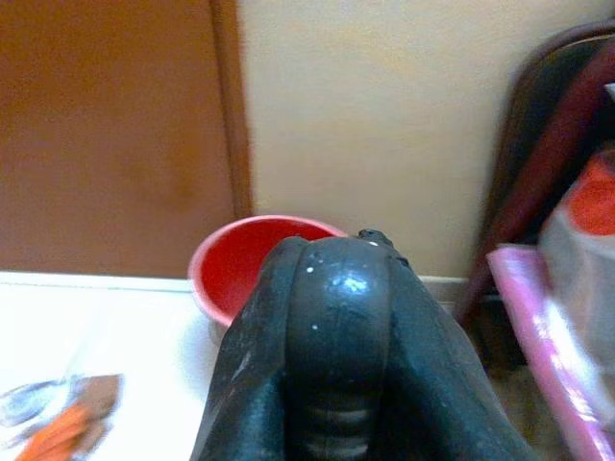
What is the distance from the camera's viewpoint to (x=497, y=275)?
2.088 feet

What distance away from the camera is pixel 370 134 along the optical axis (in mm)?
695

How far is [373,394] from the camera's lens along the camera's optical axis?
59mm

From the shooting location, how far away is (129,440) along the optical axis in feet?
2.384

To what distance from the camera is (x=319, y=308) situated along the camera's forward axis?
0.059m

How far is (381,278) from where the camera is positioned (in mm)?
63

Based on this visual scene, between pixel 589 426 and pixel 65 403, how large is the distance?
2.788 ft

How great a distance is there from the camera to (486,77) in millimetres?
619

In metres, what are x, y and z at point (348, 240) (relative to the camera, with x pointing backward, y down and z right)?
(-0.070, 0.003, 0.007)

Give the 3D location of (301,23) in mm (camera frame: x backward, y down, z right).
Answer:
(-580, -297, -15)

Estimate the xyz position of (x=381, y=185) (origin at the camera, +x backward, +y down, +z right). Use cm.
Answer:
(-76.9, -7.8, 13.8)

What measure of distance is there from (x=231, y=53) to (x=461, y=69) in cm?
35.9

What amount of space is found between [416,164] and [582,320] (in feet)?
1.180

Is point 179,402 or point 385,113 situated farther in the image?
point 179,402

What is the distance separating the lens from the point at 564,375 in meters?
0.500

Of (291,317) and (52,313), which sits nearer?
(291,317)

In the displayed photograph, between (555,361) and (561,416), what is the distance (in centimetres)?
6.5

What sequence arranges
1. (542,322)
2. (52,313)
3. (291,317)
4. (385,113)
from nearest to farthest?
(291,317), (542,322), (385,113), (52,313)

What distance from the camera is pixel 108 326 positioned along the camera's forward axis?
0.886 m

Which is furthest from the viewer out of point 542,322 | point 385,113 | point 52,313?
point 52,313

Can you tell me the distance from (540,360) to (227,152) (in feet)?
1.968

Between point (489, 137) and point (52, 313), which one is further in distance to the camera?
point (52, 313)

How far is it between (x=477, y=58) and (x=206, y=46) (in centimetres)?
41.5
